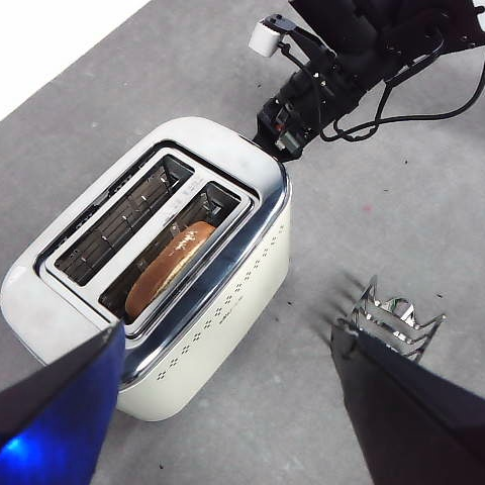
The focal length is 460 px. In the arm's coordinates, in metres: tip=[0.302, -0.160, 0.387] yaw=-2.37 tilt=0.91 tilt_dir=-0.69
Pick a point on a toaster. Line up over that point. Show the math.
Toaster: at (194, 171)
Spot straight below the gripper: (286, 466)
Gap right in the picture ≈ -0.057 m
Gap up in the picture ≈ 0.221 m
Picture right, in the arm's axes = (cos(yaw), sin(yaw)) = (cos(-2.37), sin(-2.37)) = (-0.717, -0.697)
Picture up, in the arm's axes = (-sin(yaw), cos(yaw)) = (0.697, -0.717)
Move = gap right × picture right + gap up × picture up = -0.057 × (-0.717, -0.697) + 0.221 × (0.697, -0.717) = (0.195, -0.119) m
Target = tip + move = (0.302, -0.160) + (0.195, -0.119) = (0.497, -0.279) m
Length of the move = √(0.195² + (-0.119)²) = 0.228 m
Already lined up (within 0.02 m)? 0.228 ≥ 0.02, so no
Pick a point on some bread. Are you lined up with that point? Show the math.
Bread: at (183, 247)
Spot straight below the gripper: (286, 466)
Gap right in the picture ≈ -0.063 m
Gap up in the picture ≈ 0.140 m
Picture right, in the arm's axes = (cos(yaw), sin(yaw)) = (cos(-2.37), sin(-2.37)) = (-0.717, -0.697)
Picture up, in the arm's axes = (-sin(yaw), cos(yaw)) = (0.697, -0.717)
Move = gap right × picture right + gap up × picture up = -0.063 × (-0.717, -0.697) + 0.140 × (0.697, -0.717) = (0.143, -0.056) m
Target = tip + move = (0.302, -0.160) + (0.143, -0.056) = (0.445, -0.216) m
Length of the move = √(0.143² + (-0.056)²) = 0.154 m
Lined up (within 0.02 m)? 0.154 ≥ 0.02, so no
